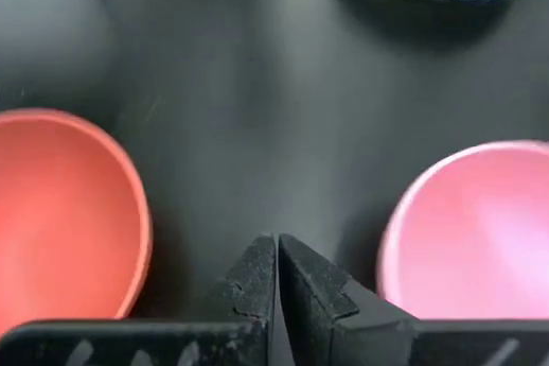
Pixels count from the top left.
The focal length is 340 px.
Question: Which side of the image centre has room free of the red bowl at 19,227, right or left? Return JSON.
Answer: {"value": "right"}

Question: If the hand sits mid-frame, which side of it, left or right, has more room to spare because of the pink bowl at 485,238? Return JSON.
Answer: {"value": "left"}

